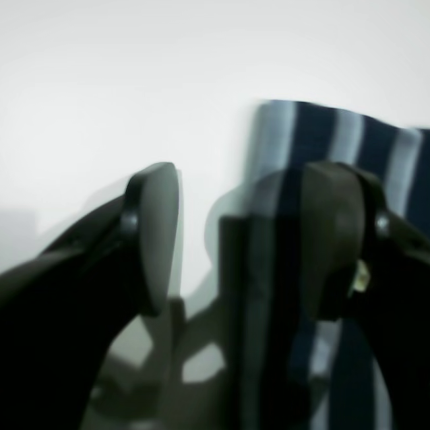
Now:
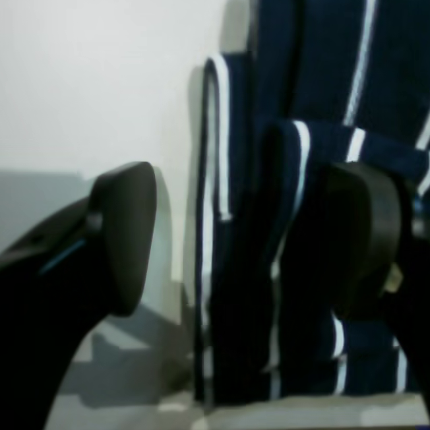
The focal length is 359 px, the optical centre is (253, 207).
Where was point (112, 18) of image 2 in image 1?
out of view
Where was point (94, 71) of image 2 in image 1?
out of view
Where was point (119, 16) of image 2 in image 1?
out of view
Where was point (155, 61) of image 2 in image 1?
out of view
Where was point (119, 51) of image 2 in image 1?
out of view
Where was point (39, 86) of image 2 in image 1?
out of view
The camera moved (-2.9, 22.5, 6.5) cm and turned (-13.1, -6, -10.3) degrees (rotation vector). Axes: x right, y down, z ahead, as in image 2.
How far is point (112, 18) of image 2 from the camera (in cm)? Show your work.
Same point in image 1: out of view, so can't triangulate
Estimated depth ≈ 12.7 cm
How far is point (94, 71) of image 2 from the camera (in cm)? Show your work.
Same point in image 1: out of view, so can't triangulate
Estimated depth ≈ 13.0 cm
